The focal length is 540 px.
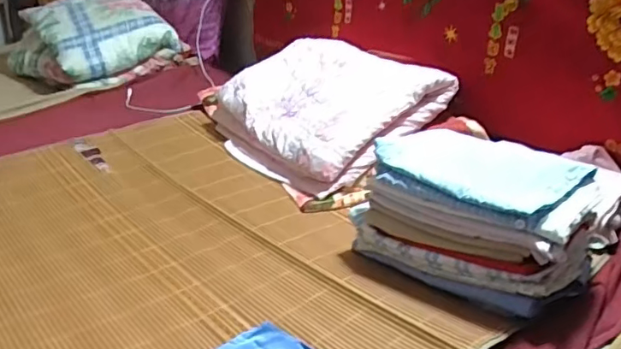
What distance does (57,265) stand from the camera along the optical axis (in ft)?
2.60

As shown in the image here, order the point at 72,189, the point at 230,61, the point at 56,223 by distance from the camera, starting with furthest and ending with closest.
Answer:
the point at 230,61 → the point at 72,189 → the point at 56,223

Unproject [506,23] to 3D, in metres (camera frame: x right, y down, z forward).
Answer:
(0.377, -0.290, 1.040)

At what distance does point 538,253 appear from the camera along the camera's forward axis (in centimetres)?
63.9

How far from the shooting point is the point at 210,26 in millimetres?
1742

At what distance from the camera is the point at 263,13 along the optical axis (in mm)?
1546

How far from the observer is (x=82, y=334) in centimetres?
66.4

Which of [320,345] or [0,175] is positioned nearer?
[320,345]

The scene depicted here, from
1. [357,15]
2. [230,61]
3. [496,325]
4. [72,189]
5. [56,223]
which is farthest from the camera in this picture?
[230,61]

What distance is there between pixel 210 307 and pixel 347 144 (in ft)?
1.39

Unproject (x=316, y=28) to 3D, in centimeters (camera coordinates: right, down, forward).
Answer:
(1.5, -38.2, 141.8)

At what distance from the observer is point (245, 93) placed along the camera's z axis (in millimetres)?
1205

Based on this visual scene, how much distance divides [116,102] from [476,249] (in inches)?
43.16

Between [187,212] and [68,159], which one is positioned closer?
[187,212]

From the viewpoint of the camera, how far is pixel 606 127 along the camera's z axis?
3.161ft

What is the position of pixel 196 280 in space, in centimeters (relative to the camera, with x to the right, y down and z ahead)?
(-16.4, 15.1, 77.6)

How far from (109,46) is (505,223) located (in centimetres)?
123.9

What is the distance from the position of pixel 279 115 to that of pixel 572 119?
0.58 m

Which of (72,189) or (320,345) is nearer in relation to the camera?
(320,345)

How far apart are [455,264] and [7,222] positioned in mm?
725

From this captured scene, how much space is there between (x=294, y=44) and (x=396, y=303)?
0.78 metres

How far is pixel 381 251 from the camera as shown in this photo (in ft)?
2.61

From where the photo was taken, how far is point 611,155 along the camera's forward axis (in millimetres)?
953
